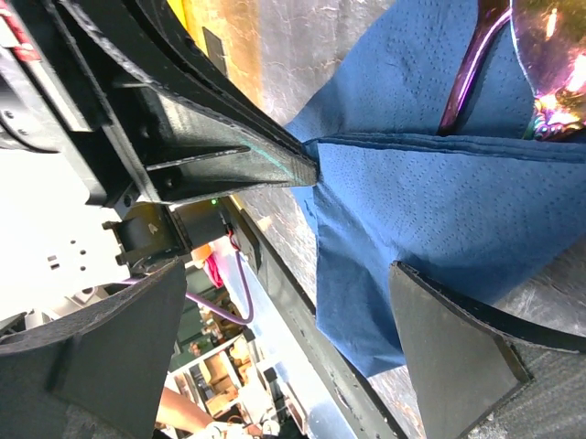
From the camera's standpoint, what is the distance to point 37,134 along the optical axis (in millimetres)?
159

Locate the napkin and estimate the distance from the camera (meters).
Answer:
[430,206], 0.119 meters

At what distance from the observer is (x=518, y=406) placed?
0.066 metres

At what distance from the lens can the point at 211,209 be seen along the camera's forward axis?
18.53 inches

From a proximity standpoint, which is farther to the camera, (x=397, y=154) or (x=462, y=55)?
(x=397, y=154)

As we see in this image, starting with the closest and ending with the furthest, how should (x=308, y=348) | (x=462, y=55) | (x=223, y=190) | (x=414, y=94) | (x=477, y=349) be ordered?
(x=477, y=349) < (x=462, y=55) < (x=414, y=94) < (x=223, y=190) < (x=308, y=348)

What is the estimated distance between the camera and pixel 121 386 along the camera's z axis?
0.092 metres

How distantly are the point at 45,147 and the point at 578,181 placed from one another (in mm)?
201

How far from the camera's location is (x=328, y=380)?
0.394 meters

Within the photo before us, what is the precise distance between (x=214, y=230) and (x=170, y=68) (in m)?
0.344

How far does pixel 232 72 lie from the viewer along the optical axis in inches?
10.61

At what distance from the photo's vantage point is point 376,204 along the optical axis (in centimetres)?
14.3

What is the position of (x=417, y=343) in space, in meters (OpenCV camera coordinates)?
(0.041, 0.040, 0.117)

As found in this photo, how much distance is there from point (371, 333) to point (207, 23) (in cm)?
25.2

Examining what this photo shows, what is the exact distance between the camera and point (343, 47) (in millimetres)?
146

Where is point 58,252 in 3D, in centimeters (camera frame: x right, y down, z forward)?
(-25.4, 3.5, 38.6)

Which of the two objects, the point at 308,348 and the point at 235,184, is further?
the point at 308,348

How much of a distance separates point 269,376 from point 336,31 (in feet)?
2.700
